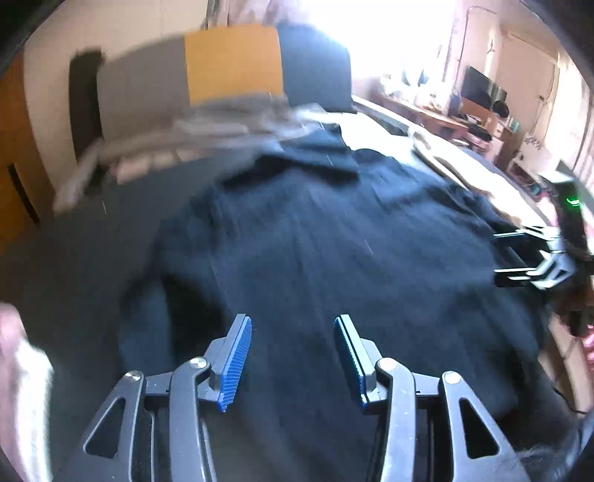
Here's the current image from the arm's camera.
dark navy knit sweater position in the image = (316, 252)
camera-to-point (309, 164) distance (m) = 0.332
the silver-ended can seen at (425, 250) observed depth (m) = Not in this picture
